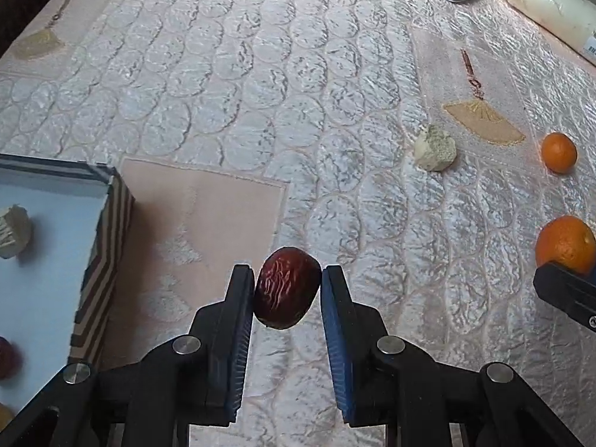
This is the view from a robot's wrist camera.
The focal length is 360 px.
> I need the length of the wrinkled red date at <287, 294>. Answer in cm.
2.8 cm
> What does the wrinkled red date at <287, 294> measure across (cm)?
2.0 cm
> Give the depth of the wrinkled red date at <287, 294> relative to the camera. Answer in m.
0.114 m
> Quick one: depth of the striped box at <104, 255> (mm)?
156 mm
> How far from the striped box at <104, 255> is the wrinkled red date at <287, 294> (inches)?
3.8 in
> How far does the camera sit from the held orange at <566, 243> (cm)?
12.6 cm
